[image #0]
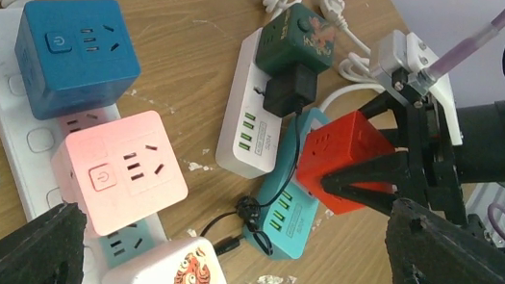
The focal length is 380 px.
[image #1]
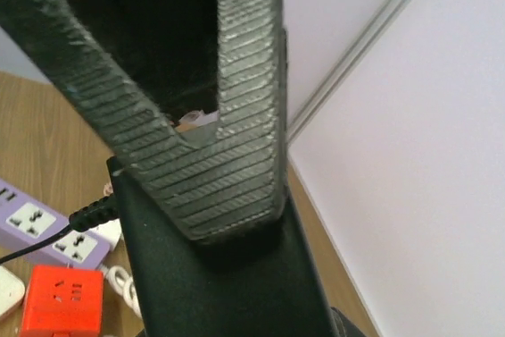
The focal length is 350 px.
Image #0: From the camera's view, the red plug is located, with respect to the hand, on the right.
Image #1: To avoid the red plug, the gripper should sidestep right.
